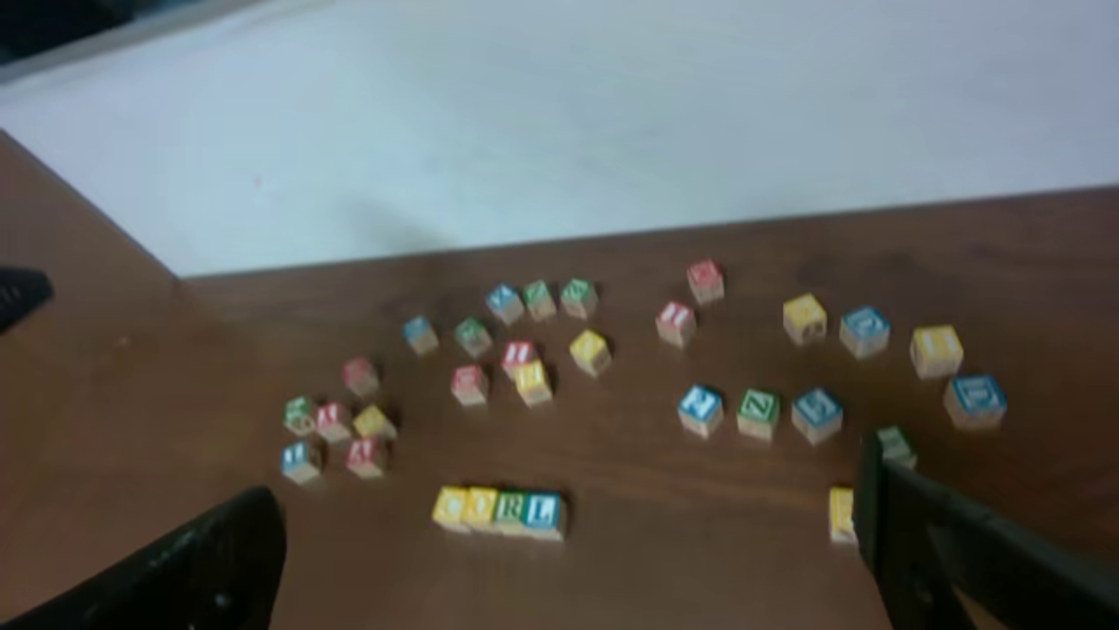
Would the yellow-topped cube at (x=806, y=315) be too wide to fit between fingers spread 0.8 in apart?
Yes.
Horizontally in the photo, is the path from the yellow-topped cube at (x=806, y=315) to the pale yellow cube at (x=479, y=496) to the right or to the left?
Left.
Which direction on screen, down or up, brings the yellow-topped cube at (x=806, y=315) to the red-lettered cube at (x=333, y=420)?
Down.
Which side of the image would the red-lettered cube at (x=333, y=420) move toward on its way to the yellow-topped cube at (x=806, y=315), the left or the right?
Right.
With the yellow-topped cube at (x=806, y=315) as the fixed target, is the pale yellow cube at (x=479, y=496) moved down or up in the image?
Up.
